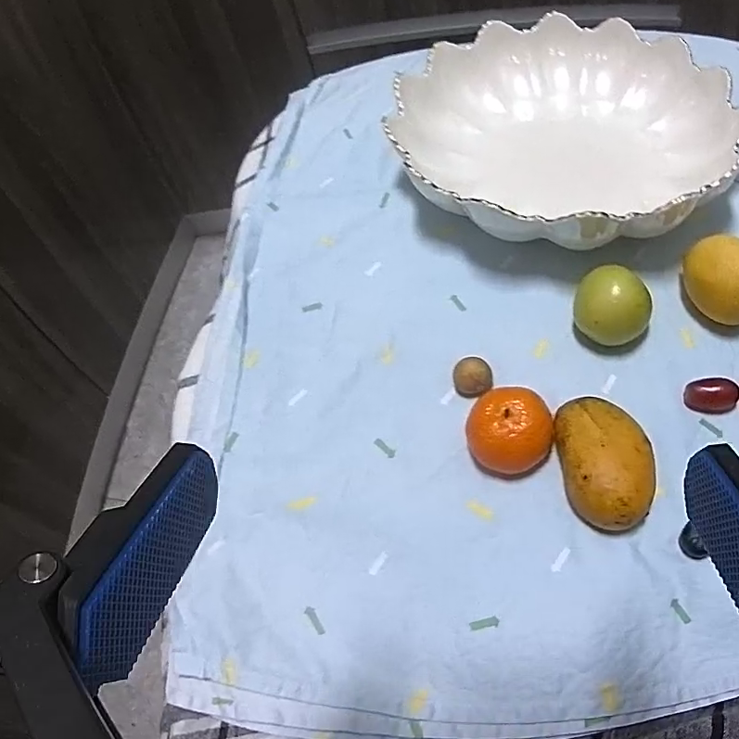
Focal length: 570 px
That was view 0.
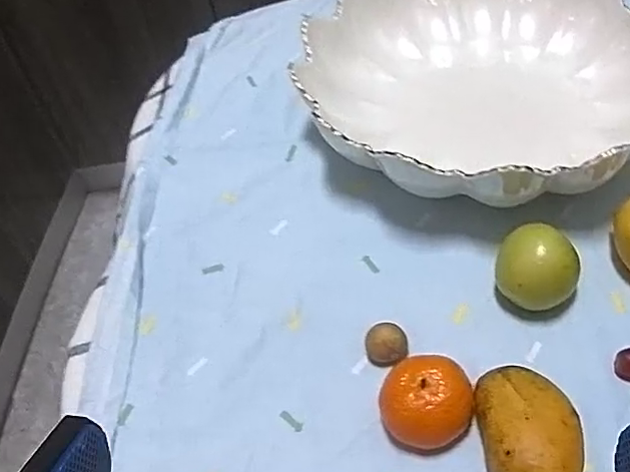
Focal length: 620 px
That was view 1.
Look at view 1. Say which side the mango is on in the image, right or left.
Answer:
Right
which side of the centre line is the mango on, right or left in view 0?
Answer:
Right
